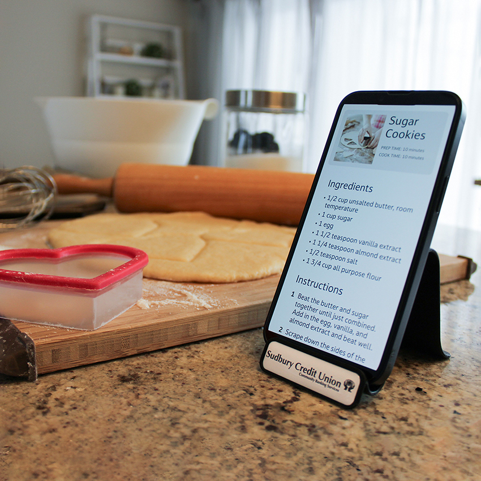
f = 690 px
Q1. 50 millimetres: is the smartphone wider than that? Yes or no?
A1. Yes

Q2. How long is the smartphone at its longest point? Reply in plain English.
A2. 165 millimetres end to end.

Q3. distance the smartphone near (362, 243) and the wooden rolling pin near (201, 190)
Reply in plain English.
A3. The distance is about 292 millimetres.

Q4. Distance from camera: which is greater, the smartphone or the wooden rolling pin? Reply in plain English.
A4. The wooden rolling pin is further.

